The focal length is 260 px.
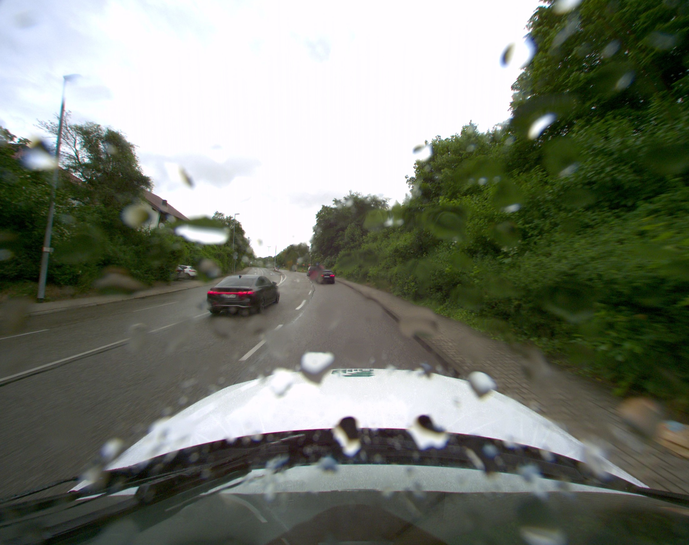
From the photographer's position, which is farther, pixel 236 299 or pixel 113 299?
pixel 113 299

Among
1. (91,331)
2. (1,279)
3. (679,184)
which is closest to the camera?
(679,184)

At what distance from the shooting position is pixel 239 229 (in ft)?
149

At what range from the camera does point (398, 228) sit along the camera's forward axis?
26788mm

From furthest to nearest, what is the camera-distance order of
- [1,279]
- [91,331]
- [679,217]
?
[1,279] → [91,331] → [679,217]

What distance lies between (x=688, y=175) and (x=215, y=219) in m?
49.7

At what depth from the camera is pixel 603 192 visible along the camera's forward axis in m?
5.37

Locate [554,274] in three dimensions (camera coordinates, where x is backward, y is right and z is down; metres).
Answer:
(-4.16, 3.32, 0.05)

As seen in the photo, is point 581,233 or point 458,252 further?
point 458,252

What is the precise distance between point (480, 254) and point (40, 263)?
18.3m

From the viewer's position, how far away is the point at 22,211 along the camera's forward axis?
1081 cm

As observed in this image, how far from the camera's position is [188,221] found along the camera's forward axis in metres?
45.0

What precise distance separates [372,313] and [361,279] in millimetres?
17032

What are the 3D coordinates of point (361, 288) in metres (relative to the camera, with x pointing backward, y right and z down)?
(-20.15, 0.97, 1.31)

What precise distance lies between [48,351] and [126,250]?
14.8 metres

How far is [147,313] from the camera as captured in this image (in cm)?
968

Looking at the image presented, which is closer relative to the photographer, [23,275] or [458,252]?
[458,252]

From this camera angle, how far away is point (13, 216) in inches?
417

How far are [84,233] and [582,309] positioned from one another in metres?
19.7

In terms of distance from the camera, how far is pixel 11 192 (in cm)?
1026

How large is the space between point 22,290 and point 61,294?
1558 mm

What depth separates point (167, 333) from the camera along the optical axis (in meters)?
6.43

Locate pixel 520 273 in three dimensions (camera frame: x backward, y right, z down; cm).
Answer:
(-510, 338, 4)
